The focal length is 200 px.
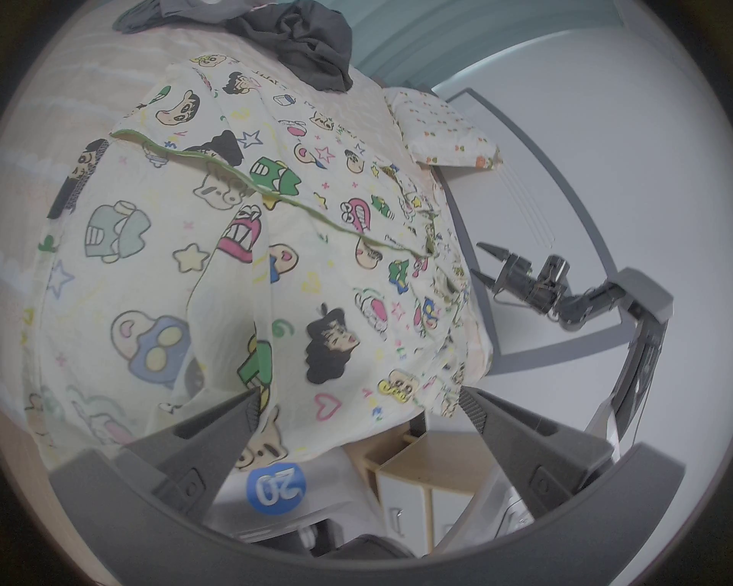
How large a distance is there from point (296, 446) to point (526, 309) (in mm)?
679

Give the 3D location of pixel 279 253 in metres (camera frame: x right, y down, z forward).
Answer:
(-0.067, -0.031, 0.145)

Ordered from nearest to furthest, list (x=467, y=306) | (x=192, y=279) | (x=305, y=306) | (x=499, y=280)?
(x=192, y=279) < (x=305, y=306) < (x=499, y=280) < (x=467, y=306)

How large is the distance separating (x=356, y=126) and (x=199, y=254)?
16.17 inches

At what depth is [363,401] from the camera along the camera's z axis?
0.514ft

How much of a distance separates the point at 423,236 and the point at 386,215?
0.10 m

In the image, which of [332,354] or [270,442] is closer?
[270,442]

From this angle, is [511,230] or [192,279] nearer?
[192,279]

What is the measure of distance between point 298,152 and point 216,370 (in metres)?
0.22

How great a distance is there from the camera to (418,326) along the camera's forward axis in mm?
262

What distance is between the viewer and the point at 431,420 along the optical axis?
0.74m

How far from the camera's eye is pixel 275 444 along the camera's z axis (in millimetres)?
100

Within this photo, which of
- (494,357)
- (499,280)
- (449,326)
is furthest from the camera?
(494,357)

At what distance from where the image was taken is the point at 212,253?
0.11 m

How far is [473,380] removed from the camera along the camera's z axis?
1.354 ft

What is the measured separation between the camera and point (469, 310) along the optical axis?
484mm

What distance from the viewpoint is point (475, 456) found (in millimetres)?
466

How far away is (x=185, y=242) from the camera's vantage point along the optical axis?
0.321 ft

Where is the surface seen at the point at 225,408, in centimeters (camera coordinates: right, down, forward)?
(-5.6, 4.6, 6.2)

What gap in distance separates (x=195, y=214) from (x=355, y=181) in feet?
0.67

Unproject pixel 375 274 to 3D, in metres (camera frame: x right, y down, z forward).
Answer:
(0.011, -0.020, 0.219)

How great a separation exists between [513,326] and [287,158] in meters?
0.69

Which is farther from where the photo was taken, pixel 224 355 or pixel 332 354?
pixel 332 354
